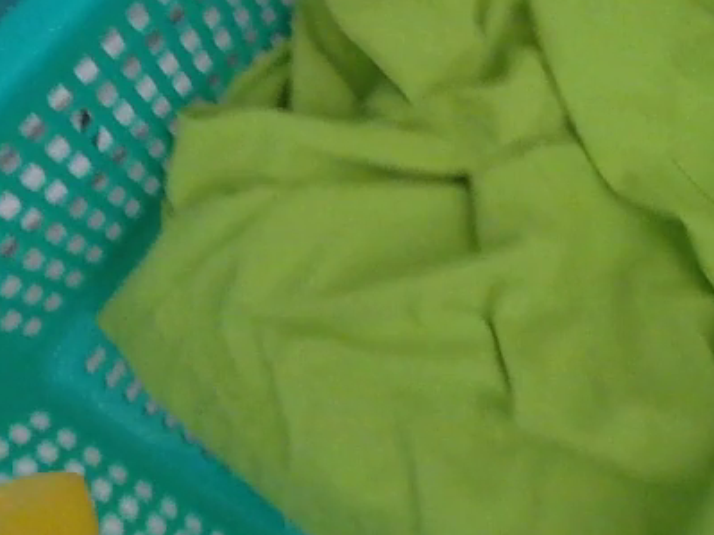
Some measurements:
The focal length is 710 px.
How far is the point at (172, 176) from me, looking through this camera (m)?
Approximately 0.238m.

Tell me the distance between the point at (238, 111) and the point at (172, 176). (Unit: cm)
Roughly 3.1cm.

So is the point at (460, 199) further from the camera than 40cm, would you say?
no

